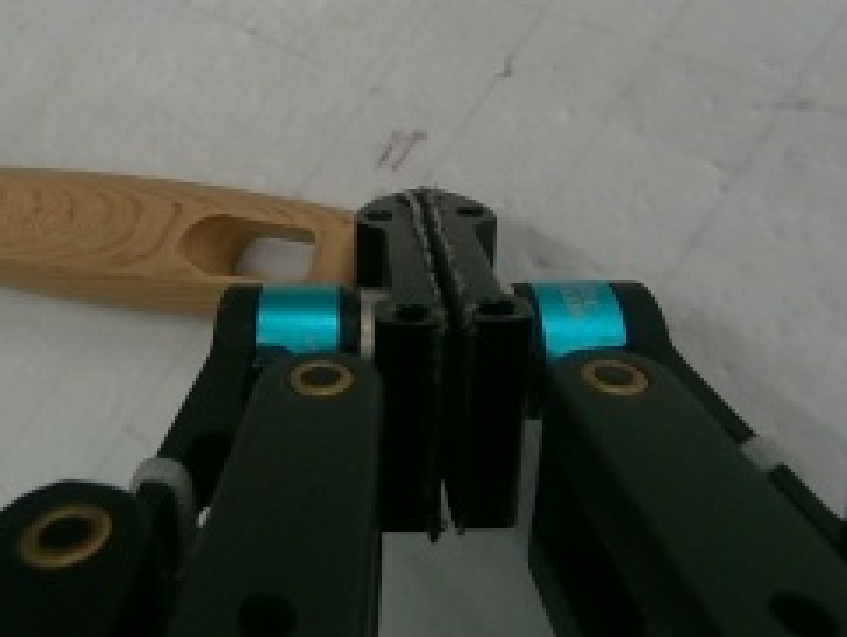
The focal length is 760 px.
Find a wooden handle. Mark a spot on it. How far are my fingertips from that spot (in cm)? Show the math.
Where the fingertips would meet: pixel (398, 271), depth ≈ 11.2 cm
Wooden handle: pixel (124, 239), depth ≈ 12.3 cm
Ahead = object depth − fingertip depth = 12.3 − 11.2 = 1.1 cm
Right of the fingertips ≈ -4.4 cm
Down from the fingertips ≈ -0.4 cm
Straight-line distance = √(ahead² + right² + down²) = √(1.1² + (-4.4)² + (-0.4)²) = 4.6 cm
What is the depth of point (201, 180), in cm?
14.3
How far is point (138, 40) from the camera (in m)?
0.170
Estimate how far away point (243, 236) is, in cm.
11.9
